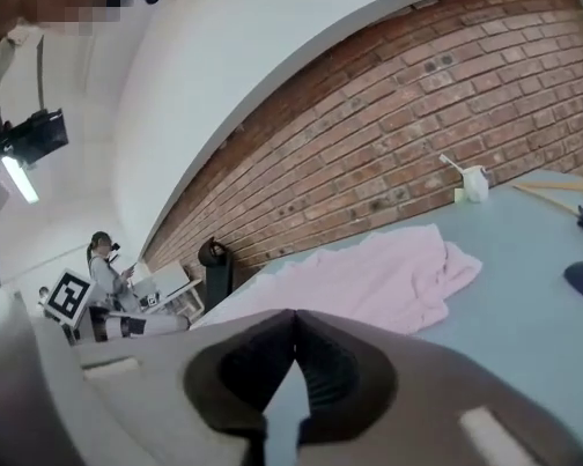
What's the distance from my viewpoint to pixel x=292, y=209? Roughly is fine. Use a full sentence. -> Along the camera's viewing axis, pixel x=292, y=209 is 784 mm out.
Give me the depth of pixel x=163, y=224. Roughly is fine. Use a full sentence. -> Along the camera's viewing axis, pixel x=163, y=224 is 1660 mm out.
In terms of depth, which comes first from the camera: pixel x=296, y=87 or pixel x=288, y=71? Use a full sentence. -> Between pixel x=288, y=71 and pixel x=296, y=87, the nearer to the camera turns out to be pixel x=288, y=71.
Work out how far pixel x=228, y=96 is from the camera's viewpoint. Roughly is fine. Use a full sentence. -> Pixel x=228, y=96 is at a depth of 581 mm.
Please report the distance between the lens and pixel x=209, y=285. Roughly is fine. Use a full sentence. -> From where the picture was taken, pixel x=209, y=285 is about 1107 mm away.
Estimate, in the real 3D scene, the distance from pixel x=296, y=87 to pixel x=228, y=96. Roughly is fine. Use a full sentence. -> The straight-line distance between pixel x=296, y=87 and pixel x=228, y=96 is 283 mm.
